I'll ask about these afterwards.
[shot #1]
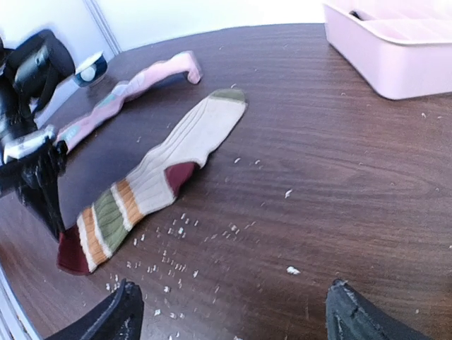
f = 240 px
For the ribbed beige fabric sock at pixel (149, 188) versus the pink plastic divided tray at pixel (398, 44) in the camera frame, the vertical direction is down.
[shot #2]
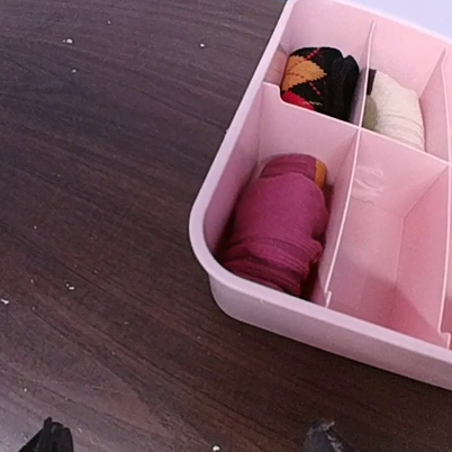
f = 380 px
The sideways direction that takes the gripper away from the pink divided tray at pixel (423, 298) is left.
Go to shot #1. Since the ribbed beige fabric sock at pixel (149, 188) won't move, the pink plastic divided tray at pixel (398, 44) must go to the left in the image to meet it.
